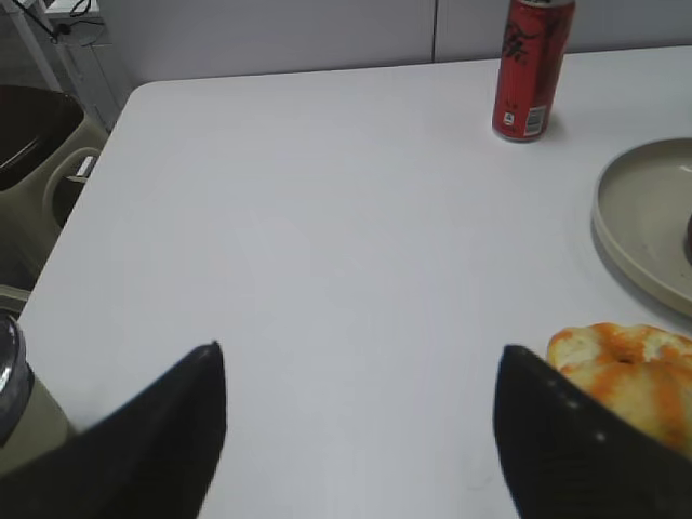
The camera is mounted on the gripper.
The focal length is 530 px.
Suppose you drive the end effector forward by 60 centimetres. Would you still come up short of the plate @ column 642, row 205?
Nope.
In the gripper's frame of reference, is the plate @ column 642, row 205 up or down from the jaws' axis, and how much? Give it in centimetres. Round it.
Down by 6 centimetres.
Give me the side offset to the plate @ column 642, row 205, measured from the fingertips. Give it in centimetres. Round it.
Right by 24 centimetres.
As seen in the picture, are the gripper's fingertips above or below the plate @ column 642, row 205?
Below.
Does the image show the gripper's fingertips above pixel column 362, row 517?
Yep.
